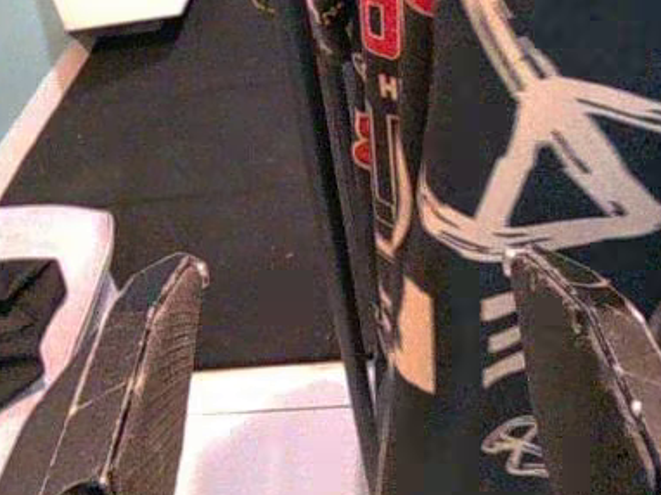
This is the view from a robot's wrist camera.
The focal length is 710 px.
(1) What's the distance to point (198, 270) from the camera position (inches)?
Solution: 4.2
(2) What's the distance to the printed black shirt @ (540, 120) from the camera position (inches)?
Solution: 5.6
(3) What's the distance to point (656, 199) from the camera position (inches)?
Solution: 5.8
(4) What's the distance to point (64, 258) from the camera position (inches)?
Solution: 34.3
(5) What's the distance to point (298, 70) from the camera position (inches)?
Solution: 15.3
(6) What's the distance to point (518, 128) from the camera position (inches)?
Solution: 5.7
